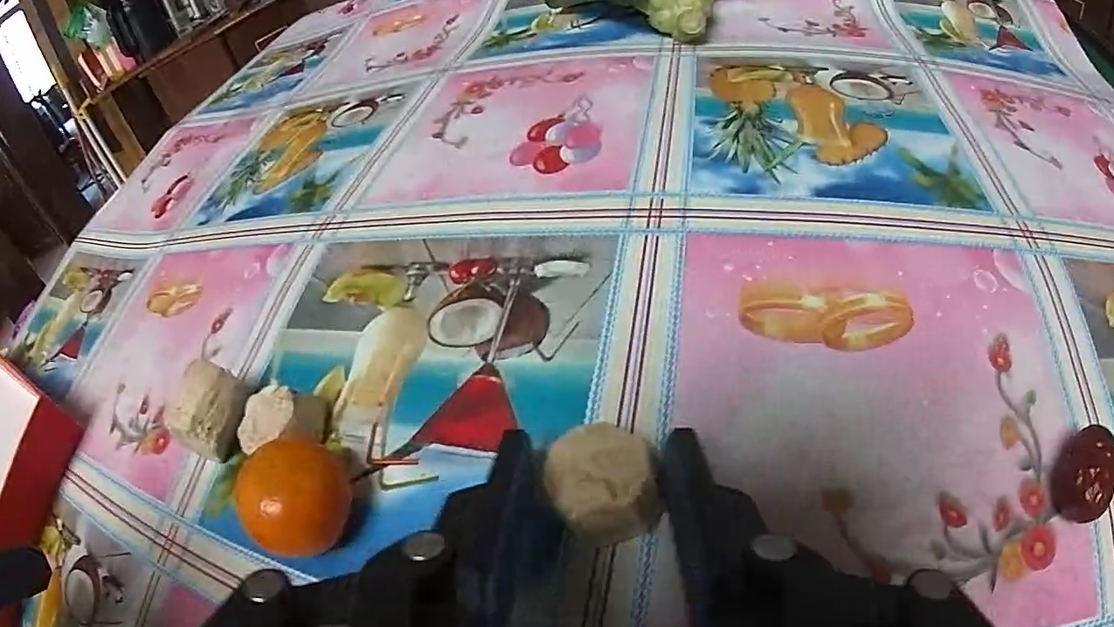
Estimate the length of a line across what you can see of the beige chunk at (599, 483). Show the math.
True size ≈ 2.7 cm
Edges: (594, 423), (605, 543)
Apparent size = √((605 - 594)² + (543 - 423)²) = 121 px
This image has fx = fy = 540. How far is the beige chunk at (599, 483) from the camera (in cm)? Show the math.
Distance = focal length × true size / apparent size = 540 × 2.7 / 121 = 12.0 cm
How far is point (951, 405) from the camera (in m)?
0.120
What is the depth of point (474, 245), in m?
0.187
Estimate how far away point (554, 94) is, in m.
0.253
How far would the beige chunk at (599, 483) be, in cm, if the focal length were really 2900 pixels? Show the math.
Distance = focal length × true size / apparent size = 2900 × 2.7 / 121 = 64.7 cm
